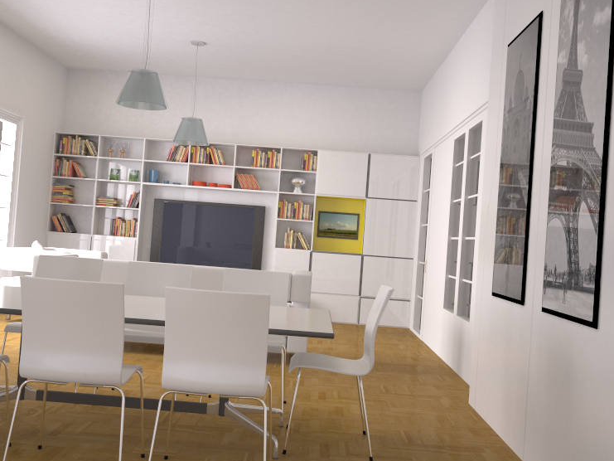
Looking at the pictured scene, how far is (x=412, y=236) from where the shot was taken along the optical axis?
10603 millimetres

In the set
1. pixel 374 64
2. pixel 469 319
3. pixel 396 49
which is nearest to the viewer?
pixel 469 319

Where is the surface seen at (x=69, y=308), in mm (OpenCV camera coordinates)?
(-1071, 349, 3292)

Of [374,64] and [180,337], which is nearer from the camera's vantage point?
[180,337]

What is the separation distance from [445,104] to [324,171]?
7.83 ft

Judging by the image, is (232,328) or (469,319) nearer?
(232,328)

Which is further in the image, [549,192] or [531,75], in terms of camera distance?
[531,75]

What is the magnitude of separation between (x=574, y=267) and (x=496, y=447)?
1.49 metres

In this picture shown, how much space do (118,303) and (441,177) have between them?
19.8 feet

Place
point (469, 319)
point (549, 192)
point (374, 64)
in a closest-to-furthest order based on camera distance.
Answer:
point (549, 192), point (469, 319), point (374, 64)

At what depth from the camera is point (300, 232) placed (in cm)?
1068

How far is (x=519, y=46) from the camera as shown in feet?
16.0

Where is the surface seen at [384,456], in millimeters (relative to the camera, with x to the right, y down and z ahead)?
(431, 1263, 4142)

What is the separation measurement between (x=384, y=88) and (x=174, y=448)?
795 cm

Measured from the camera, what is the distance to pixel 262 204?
430 inches

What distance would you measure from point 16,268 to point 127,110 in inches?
143

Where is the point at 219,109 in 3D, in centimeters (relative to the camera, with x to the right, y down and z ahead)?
(-131, -183, 1104)

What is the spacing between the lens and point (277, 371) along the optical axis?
6.46 metres

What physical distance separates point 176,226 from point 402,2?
17.1 feet

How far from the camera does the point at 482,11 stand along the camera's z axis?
23.0 feet

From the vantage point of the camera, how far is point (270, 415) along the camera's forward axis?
12.3 ft

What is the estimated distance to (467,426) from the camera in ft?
16.4

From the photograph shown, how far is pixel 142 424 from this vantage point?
3.77 m
